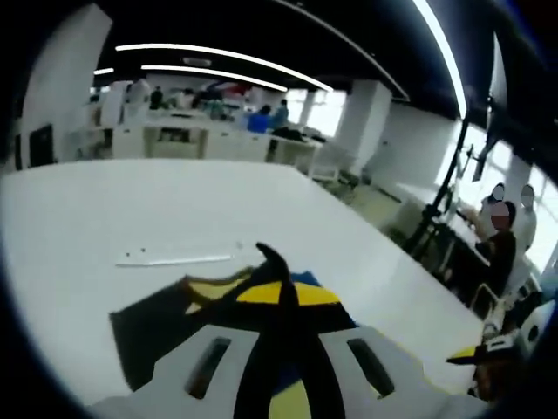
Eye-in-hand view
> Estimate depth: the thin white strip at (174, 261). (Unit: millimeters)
271
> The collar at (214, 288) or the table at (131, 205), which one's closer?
collar
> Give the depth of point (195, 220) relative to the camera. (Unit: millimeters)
392
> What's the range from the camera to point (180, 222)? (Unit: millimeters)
366
